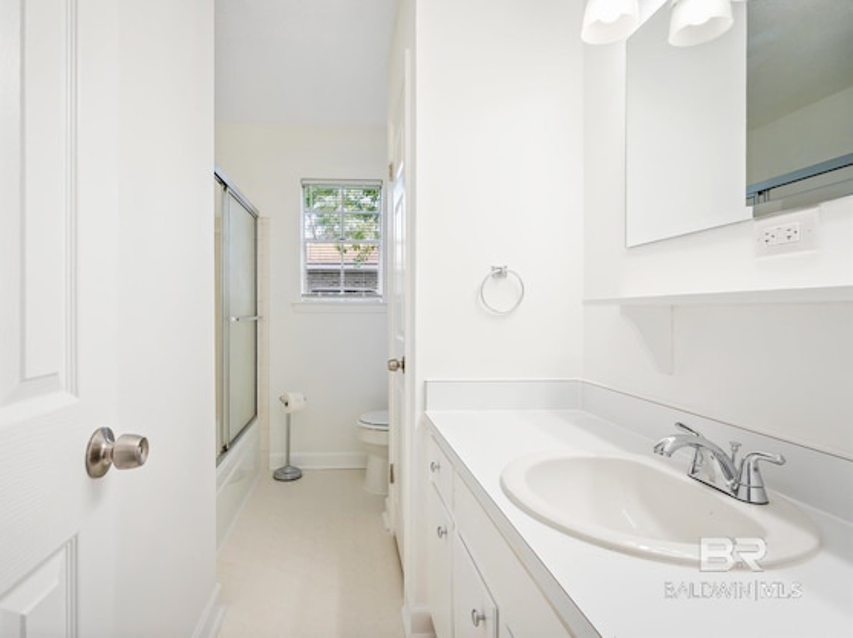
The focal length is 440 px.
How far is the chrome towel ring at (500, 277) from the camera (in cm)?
149.6
